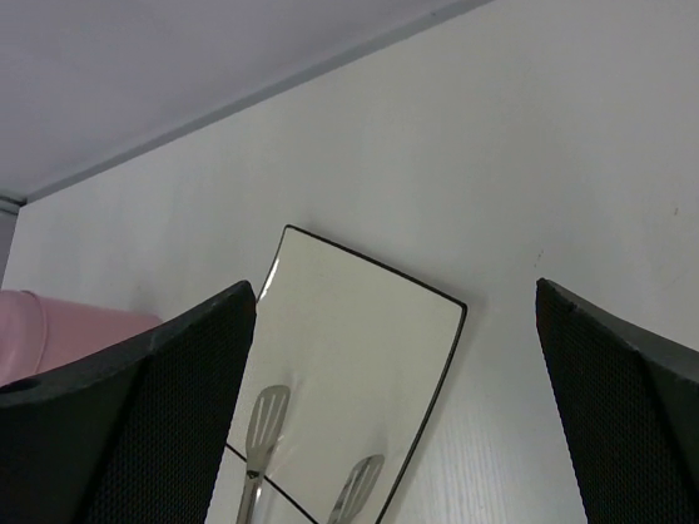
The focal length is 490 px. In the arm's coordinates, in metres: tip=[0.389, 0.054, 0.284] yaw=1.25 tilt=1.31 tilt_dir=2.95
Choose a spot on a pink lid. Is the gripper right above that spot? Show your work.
Pink lid: at (23, 329)
Where the gripper would land: (549, 377)
Offset right in the image: about -0.418 m
Offset up in the image: about 0.047 m
Image right, in the arm's axes = (cos(yaw), sin(yaw)) = (cos(1.25), sin(1.25)) = (0.315, 0.949)
Image up, in the arm's axes = (-sin(yaw), cos(yaw)) = (-0.949, 0.315)
Move = offset right * image right + offset up * image up = -0.418 * (0.315, 0.949) + 0.047 * (-0.949, 0.315) = (-0.176, -0.382) m
Goal = tip + move = (0.389, 0.054) + (-0.176, -0.382) = (0.213, -0.328) m
Distance to move = sqrt((-0.176)^2 + (-0.382)^2) = 0.421 m
Lined up (within 0.02 m)? 0.421 >= 0.02, so no
